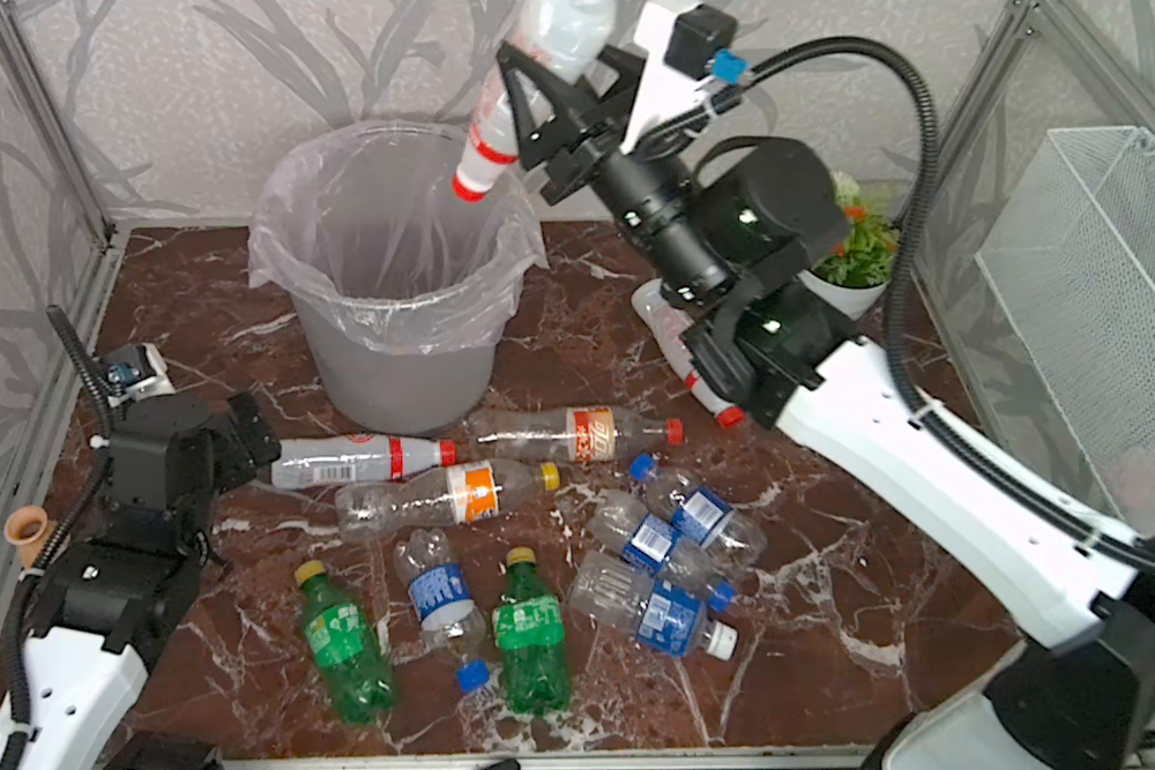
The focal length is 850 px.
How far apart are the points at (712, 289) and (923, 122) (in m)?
0.156
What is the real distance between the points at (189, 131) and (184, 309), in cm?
24.2
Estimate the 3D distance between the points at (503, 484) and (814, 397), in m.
0.486
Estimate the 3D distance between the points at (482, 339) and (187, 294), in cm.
50.9
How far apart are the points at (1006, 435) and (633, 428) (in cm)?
49.1
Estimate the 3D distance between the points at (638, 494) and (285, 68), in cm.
67.3
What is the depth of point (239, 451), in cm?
69.7
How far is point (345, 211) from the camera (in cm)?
97.6
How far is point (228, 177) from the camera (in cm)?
121.1
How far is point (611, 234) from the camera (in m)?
1.225
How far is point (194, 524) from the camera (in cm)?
59.8
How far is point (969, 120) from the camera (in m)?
1.101
